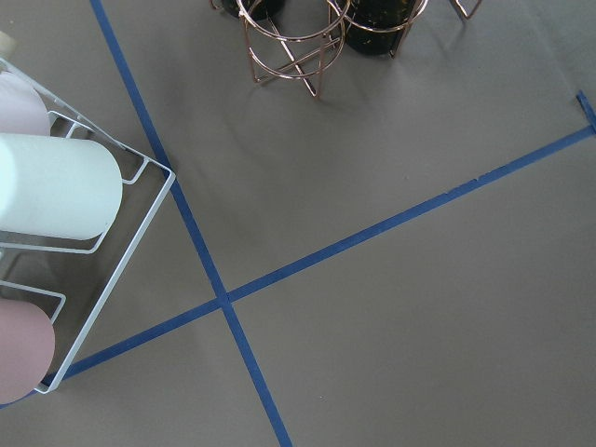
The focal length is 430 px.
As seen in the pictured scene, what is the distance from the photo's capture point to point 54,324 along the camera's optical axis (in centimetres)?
40.5

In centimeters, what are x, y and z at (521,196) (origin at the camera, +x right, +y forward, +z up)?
(21.7, 42.0, 2.8)

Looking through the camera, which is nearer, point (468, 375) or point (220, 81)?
point (468, 375)

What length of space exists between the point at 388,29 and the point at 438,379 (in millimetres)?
322

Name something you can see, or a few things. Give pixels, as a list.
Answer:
- wire cup rack (117, 271)

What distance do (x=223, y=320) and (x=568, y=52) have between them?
436mm

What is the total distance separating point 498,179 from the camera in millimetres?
423

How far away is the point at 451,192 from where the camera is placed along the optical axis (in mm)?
421

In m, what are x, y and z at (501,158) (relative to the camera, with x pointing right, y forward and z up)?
(0.199, 0.425, 0.066)

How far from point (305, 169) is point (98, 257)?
216 mm

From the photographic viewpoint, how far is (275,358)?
402 millimetres

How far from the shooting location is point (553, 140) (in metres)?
0.43

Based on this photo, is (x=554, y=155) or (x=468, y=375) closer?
(x=468, y=375)

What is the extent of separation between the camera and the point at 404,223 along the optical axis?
417 mm

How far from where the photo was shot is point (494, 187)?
1.382ft

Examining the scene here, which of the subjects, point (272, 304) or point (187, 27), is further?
point (187, 27)

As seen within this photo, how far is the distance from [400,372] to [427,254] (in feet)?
0.37

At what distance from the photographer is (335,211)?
419mm
